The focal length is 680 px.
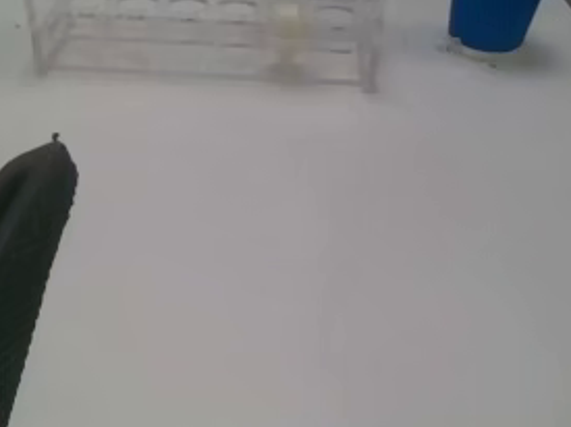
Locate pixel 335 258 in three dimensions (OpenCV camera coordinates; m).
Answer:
(0.026, 0.023, 0.349)

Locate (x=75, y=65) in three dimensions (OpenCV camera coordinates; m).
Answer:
(-0.149, -0.106, 0.476)

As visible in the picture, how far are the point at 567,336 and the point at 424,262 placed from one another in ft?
0.251

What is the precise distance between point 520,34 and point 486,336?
288 mm

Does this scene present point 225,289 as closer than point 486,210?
Yes

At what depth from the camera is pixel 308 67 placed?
1.575 feet

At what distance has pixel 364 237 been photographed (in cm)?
36.3

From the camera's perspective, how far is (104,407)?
0.914 feet

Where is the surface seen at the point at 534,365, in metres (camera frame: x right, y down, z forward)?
(0.113, 0.069, 0.307)

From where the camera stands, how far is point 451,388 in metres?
0.296

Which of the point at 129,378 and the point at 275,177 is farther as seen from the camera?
the point at 275,177

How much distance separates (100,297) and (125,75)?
8.06 inches

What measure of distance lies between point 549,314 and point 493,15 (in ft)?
0.836

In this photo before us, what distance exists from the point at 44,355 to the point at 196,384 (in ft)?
0.226

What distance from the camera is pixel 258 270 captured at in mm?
340

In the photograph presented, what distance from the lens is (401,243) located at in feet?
1.182

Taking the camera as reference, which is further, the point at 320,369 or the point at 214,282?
the point at 214,282

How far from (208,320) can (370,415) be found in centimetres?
8.5

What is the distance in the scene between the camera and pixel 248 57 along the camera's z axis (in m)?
0.473

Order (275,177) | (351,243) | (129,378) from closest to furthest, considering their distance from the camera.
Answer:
(129,378) < (351,243) < (275,177)

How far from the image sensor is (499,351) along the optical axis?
312mm

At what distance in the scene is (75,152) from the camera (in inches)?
15.81

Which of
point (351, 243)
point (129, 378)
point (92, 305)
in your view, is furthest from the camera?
point (351, 243)
